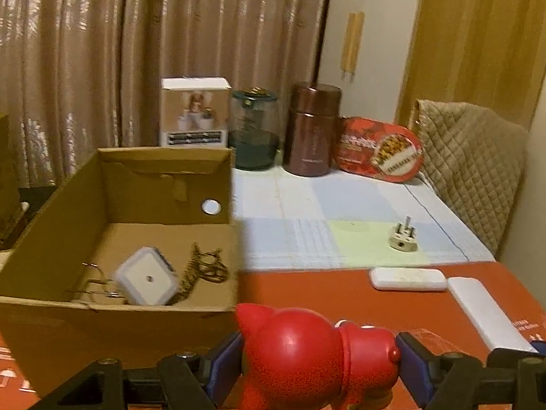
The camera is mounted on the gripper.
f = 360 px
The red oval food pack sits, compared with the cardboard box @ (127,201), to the right in the photo.
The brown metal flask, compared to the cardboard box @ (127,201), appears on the right side in the image.
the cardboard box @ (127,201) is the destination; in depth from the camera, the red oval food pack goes closer
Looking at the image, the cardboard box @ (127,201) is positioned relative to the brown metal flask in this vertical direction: down.
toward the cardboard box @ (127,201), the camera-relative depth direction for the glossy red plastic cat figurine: farther
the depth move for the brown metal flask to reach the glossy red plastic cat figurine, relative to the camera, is closer
